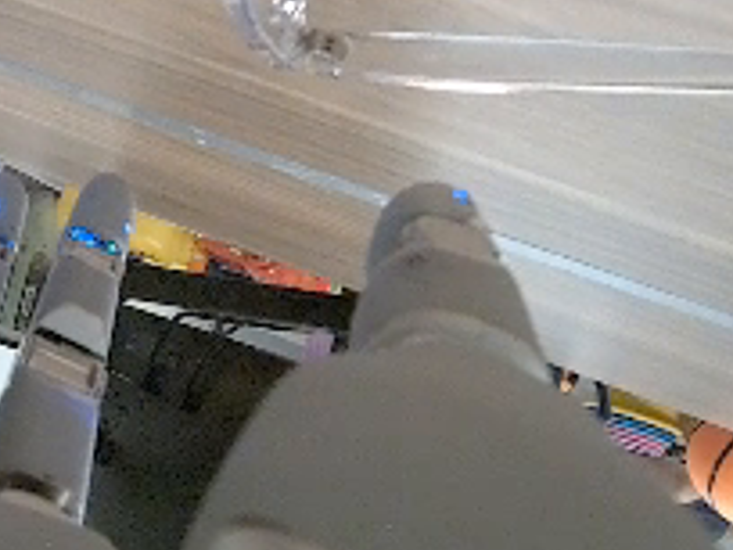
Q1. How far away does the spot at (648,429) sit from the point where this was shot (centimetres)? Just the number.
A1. 96.0

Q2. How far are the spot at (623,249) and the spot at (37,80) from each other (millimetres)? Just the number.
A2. 254

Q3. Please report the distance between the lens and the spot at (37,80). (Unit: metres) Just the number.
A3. 0.361

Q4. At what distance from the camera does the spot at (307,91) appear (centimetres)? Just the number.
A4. 29.2

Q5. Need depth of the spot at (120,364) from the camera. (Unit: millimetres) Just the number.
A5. 1021

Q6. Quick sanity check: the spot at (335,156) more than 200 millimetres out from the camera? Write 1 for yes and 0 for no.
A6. 1

